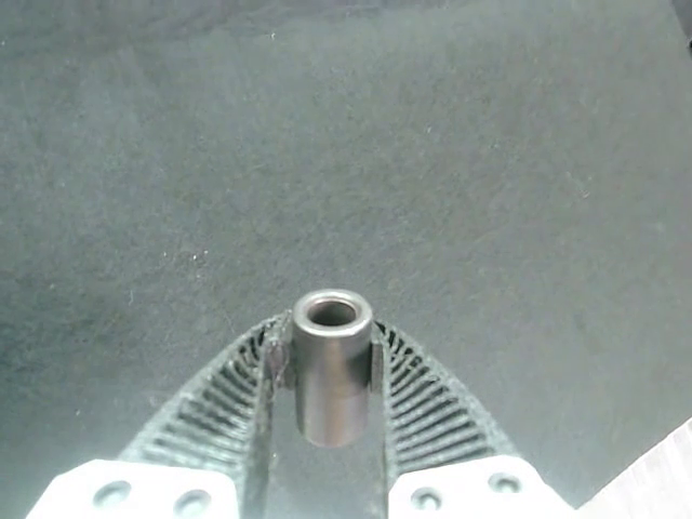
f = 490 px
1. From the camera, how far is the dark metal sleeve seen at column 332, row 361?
12.0cm
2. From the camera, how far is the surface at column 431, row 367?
10.8cm
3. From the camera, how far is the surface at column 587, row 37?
32.7cm
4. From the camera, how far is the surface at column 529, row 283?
26.9cm
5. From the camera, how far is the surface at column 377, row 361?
12.3cm
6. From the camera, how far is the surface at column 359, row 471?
21.6cm
